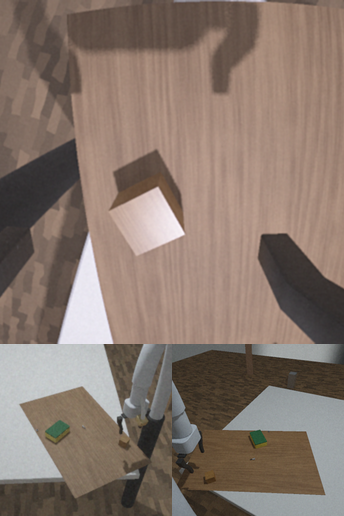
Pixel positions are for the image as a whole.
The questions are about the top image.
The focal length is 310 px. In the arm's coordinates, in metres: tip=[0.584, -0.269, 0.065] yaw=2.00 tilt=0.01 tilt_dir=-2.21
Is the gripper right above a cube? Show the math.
Cube: pixel (148, 214)
Where the gripper would land: (159, 166)
Error right in the picture ≈ -0.005 m
Error up in the picture ≈ -0.021 m
Picture right, in the arm's axes = (cos(yaw), sin(yaw)) = (cos(2.00), sin(2.00)) = (-0.416, 0.909)
Picture up, in the arm's axes = (-sin(yaw), cos(yaw)) = (-0.909, -0.416)
Move = error right × picture right + error up × picture up = -0.005 × (-0.416, 0.909) + (-0.021) × (-0.909, -0.416) = (0.021, 0.004) m
New position = tip + move = (0.584, -0.269) + (0.021, 0.004) = (0.605, -0.265) m
Distance to move = √(0.021² + 0.004²) = 0.021 m
Lined up (within 0.02 m)? 0.021 ≥ 0.02, so no
